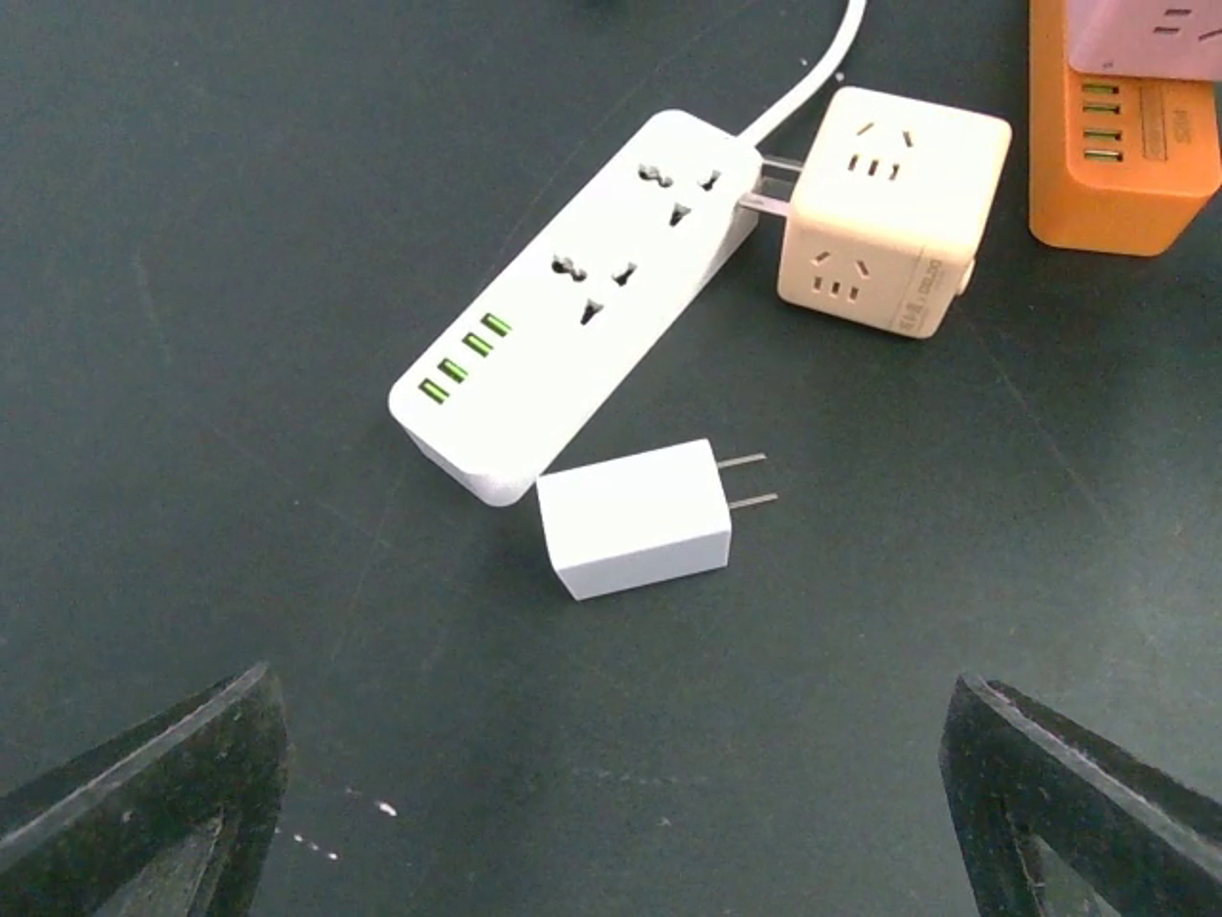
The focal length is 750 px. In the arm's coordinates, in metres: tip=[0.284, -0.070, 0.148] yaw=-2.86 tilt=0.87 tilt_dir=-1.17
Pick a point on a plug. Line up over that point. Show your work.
Plug: at (638, 520)
Where the gripper would land: (686, 765)
Offset right in the image ≈ -0.008 m
Offset up in the image ≈ 0.061 m
Image right, in the arm's axes = (cos(yaw), sin(yaw)) = (cos(-2.86), sin(-2.86)) = (-0.961, -0.278)
Image up, in the arm's axes = (-sin(yaw), cos(yaw)) = (0.278, -0.961)
Move = offset right × image right + offset up × image up = -0.008 × (-0.961, -0.278) + 0.061 × (0.278, -0.961) = (0.025, -0.056) m
Target = tip + move = (0.284, -0.070) + (0.025, -0.056) = (0.309, -0.126) m
Distance to move = √(0.025² + (-0.056)²) = 0.061 m
Lined up to begin with (within 0.02 m)? 0.061 ≥ 0.02, so no
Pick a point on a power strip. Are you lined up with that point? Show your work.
Power strip: at (531, 358)
Where the gripper would land: (686, 765)
Offset right in the image ≈ -0.045 m
Offset up in the image ≈ 0.124 m
Image right, in the arm's axes = (cos(yaw), sin(yaw)) = (cos(-2.86), sin(-2.86)) = (-0.961, -0.278)
Image up, in the arm's axes = (-sin(yaw), cos(yaw)) = (0.278, -0.961)
Move = offset right × image right + offset up × image up = -0.045 × (-0.961, -0.278) + 0.124 × (0.278, -0.961) = (0.078, -0.107) m
Target = tip + move = (0.284, -0.070) + (0.078, -0.107) = (0.362, -0.177) m
Distance to move = √(0.078² + (-0.107)²) = 0.132 m
Lined up (within 0.02 m)? 0.132 ≥ 0.02, so no
